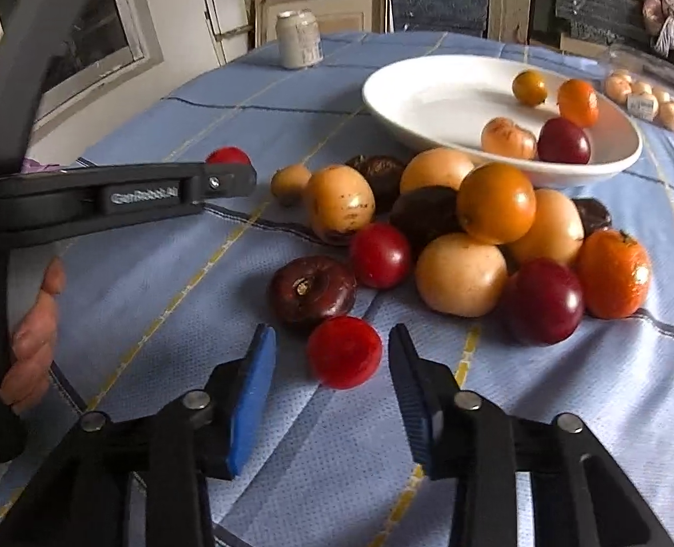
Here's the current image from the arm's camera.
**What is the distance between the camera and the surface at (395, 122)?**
22.0cm

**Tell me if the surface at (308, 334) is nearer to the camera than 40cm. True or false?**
True

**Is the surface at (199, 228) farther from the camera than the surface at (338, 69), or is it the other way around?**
The surface at (338, 69)

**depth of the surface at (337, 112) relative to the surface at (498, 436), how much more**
26.3cm

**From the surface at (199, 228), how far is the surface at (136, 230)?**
6.3cm

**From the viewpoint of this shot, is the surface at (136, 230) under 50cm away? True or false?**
True

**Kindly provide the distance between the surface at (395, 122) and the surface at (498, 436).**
20.7cm

